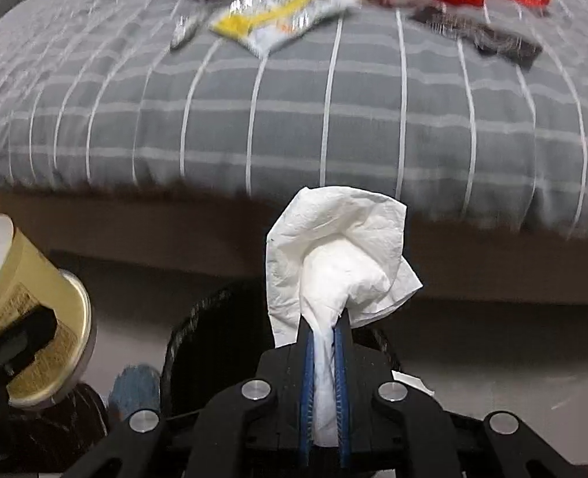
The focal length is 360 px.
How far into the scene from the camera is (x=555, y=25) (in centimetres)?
26.9

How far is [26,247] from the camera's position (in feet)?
0.439

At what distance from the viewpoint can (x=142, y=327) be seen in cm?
70.1

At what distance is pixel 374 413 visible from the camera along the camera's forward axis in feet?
0.233

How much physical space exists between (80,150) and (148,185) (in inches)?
2.94

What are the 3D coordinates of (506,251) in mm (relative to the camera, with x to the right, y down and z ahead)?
(196, 12, 289)

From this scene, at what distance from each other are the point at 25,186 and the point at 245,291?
0.288 meters

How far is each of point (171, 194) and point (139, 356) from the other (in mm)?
546

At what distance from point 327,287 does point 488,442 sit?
0.241 feet

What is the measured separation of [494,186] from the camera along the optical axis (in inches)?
8.06

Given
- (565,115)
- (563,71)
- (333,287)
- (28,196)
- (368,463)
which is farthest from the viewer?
(28,196)

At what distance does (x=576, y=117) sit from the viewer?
0.628ft

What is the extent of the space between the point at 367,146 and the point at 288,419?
0.593 ft

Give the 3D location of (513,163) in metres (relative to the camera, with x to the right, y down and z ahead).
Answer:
(0.142, -0.049, 0.197)

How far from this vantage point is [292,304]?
0.124 metres

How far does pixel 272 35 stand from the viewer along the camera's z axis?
24.4 cm

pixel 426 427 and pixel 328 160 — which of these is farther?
pixel 328 160

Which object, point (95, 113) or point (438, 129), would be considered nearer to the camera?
point (438, 129)

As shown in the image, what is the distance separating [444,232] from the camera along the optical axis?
0.919ft

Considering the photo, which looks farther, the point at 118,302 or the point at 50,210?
the point at 118,302

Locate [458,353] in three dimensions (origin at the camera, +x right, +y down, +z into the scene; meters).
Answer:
(0.303, 0.215, 0.591)

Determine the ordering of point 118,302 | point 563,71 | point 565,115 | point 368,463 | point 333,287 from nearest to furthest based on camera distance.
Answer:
1. point 368,463
2. point 333,287
3. point 565,115
4. point 563,71
5. point 118,302

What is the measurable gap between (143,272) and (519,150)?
0.762 metres
